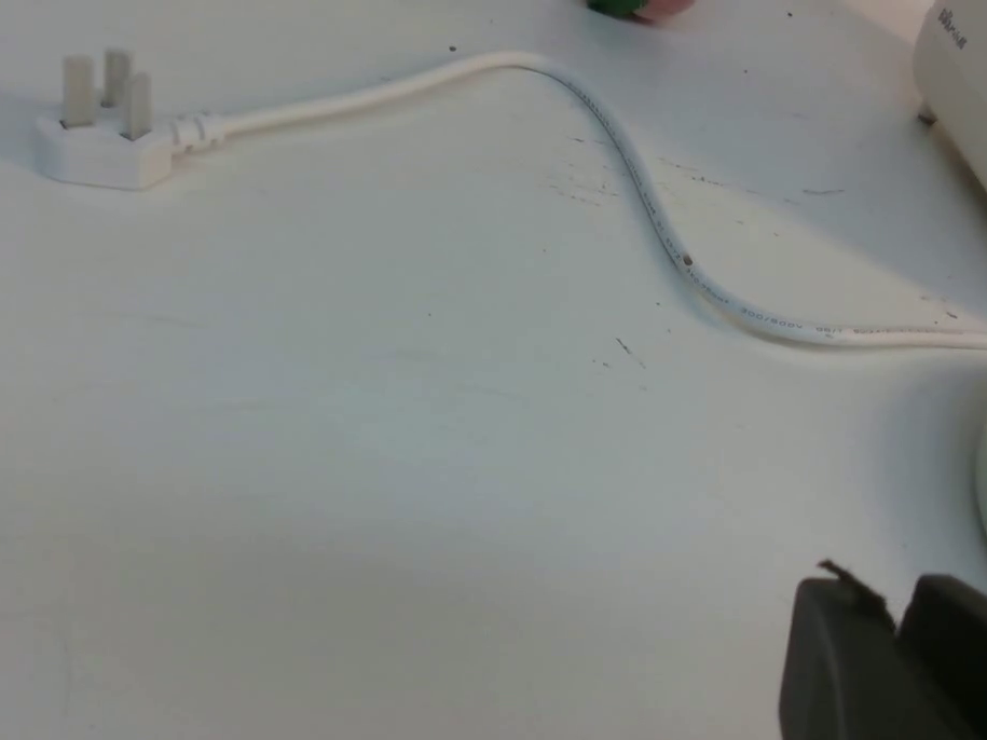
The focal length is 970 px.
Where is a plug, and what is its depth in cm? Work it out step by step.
Position in the image: (104, 147)
Edges: (59, 111), (224, 133)
Size in the image = sqrt((224 - 59)^2 + (133 - 111)^2) = 166 px
Actual size: about 5.0 cm
Depth = focal length * actual size / size in the image = 970 * 5.0 / 166 = 29.2 cm
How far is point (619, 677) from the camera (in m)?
0.234
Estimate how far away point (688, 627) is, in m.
0.251
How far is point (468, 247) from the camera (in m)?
0.331
